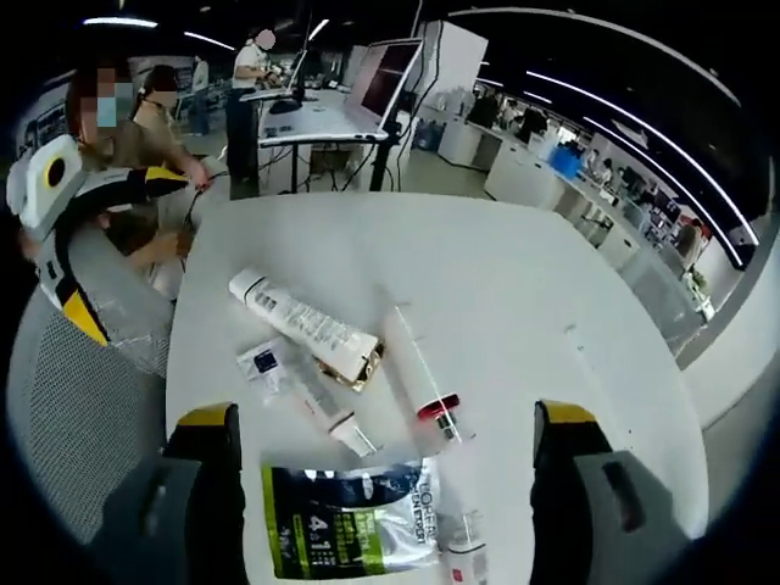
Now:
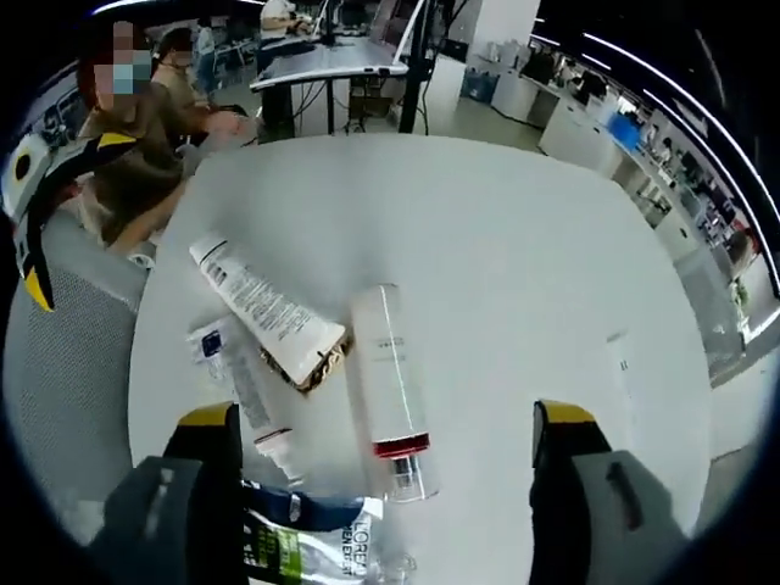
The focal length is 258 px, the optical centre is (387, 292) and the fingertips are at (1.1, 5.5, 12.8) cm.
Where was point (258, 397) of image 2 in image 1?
[329, 392]
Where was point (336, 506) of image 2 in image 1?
[401, 475]
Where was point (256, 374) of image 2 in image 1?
[322, 375]
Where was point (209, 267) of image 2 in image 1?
[257, 297]
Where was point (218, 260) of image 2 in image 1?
[265, 291]
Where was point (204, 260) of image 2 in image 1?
[249, 291]
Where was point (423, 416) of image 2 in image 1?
[448, 385]
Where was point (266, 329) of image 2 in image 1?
[319, 342]
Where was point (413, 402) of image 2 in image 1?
[439, 381]
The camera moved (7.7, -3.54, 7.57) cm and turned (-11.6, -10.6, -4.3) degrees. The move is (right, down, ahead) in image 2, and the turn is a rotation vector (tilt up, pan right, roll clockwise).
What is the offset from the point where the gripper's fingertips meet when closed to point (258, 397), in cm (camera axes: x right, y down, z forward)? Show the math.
In image 1: (329, 392)
Lens distortion: too large to triangulate
Depth by eye ≈ 15.5 cm
Right of the camera ≈ -9.1 cm
Down from the camera ≈ 7.5 cm
Offset = (right, down, depth) - fingertips = (-9.1, 7.5, 15.5) - (1.1, 5.5, 12.8) = (-10.2, 2.0, 2.7) cm
Between the fingers? no
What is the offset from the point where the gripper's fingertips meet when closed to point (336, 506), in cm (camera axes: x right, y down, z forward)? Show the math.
In image 1: (401, 475)
Lens distortion: too large to triangulate
Depth by eye ≈ 14.1 cm
Right of the camera ≈ -3.8 cm
Down from the camera ≈ 16.1 cm
Offset = (right, down, depth) - fingertips = (-3.8, 16.1, 14.1) - (1.1, 5.5, 12.8) = (-4.9, 10.6, 1.3) cm
Between the fingers? no
